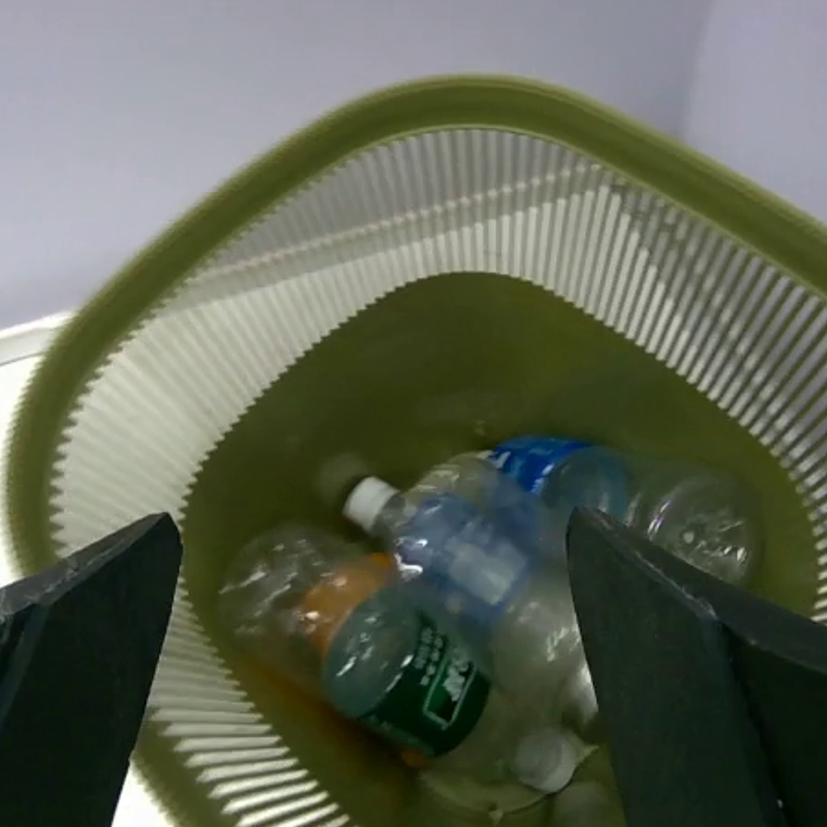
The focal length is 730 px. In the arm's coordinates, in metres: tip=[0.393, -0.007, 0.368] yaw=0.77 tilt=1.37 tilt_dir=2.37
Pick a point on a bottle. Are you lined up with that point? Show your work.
Bottle: at (692, 509)
Going straight down, the gripper lands at: (448, 671)
Gap right in the picture ≈ 0.110 m
Gap up in the picture ≈ 0.065 m
Picture right, in the arm's axes = (cos(yaw), sin(yaw)) = (cos(0.77), sin(0.77)) = (0.718, 0.696)
Picture up, in the arm's axes = (-sin(yaw), cos(yaw)) = (-0.696, 0.718)
Move = gap right × picture right + gap up × picture up = 0.110 × (0.718, 0.696) + 0.065 × (-0.696, 0.718) = (0.034, 0.123) m
Goal = tip + move = (0.393, -0.007) + (0.034, 0.123) = (0.427, 0.116) m
Length of the move = √(0.034² + 0.123²) = 0.128 m
Lined up (within 0.02 m)? 0.128 ≥ 0.02, so no
